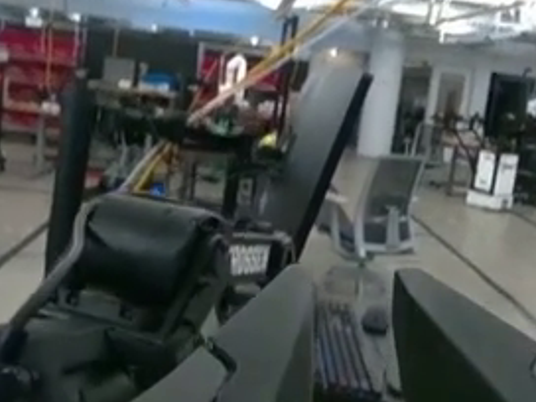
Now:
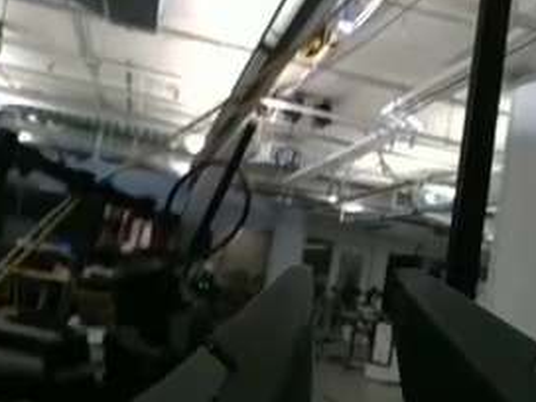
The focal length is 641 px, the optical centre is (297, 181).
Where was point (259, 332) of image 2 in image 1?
on the gripper
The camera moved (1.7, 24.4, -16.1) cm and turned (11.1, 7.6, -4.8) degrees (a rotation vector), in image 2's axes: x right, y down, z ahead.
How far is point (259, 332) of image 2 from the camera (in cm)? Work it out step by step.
In image 1: it moves with the camera, so can't triangulate
Depth by eye ≈ 7.9 cm
